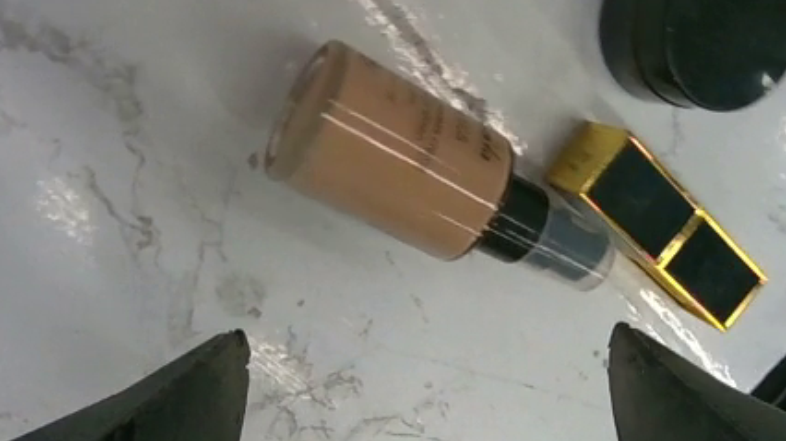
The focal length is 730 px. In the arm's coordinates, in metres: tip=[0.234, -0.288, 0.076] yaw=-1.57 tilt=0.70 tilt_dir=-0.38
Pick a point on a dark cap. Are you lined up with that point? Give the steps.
Dark cap: pixel (515, 218)
Where the gripper would land if it went straight down: (363, 272)
Error right in the image ≈ 0.033 m
Error up in the image ≈ 0.019 m
Image right, in the arm's axes = (cos(yaw), sin(yaw)) = (cos(-1.57), sin(-1.57)) = (0.001, -1.000)
Image up, in the arm's axes = (-sin(yaw), cos(yaw)) = (1.000, 0.001)
Move = error right · image right + error up · image up = 0.033 · (0.001, -1.000) + 0.019 · (1.000, 0.001) = (0.019, -0.033) m
Target = tip + move = (0.234, -0.288) + (0.019, -0.033) = (0.253, -0.321) m
Length of the move = √(0.019² + (-0.033)²) = 0.038 m
Lined up (within 0.02 m)? 0.038 ≥ 0.02, so no
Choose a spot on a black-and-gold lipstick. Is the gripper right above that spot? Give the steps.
Black-and-gold lipstick: pixel (655, 224)
Where the gripper would land if it went straight down: (363, 272)
Error right in the image ≈ 0.082 m
Error up in the image ≈ 0.013 m
Image right, in the arm's axes = (cos(yaw), sin(yaw)) = (cos(-1.57), sin(-1.57)) = (0.001, -1.000)
Image up, in the arm's axes = (-sin(yaw), cos(yaw)) = (1.000, 0.001)
Move = error right · image right + error up · image up = 0.082 · (0.001, -1.000) + 0.013 · (1.000, 0.001) = (0.013, -0.082) m
Target = tip + move = (0.234, -0.288) + (0.013, -0.082) = (0.247, -0.370) m
Length of the move = √(0.013² + (-0.082)²) = 0.083 m
Lined up (within 0.02 m)? 0.083 ≥ 0.02, so no
